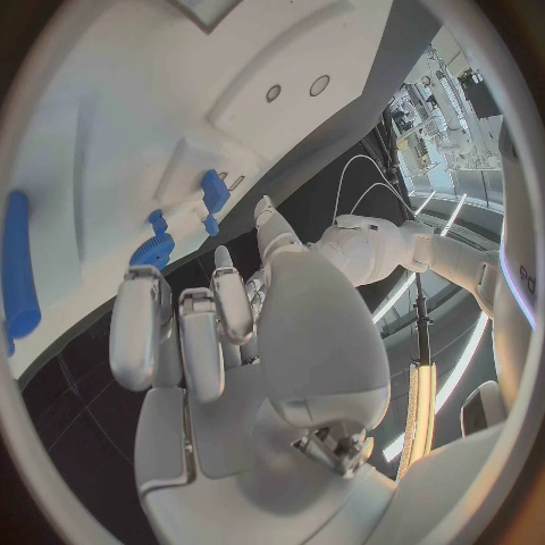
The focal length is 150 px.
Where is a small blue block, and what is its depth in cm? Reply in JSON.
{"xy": [216, 193], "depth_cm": 11.7}
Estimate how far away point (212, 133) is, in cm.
8.8
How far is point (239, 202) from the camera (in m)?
0.27
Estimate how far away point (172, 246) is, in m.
0.17
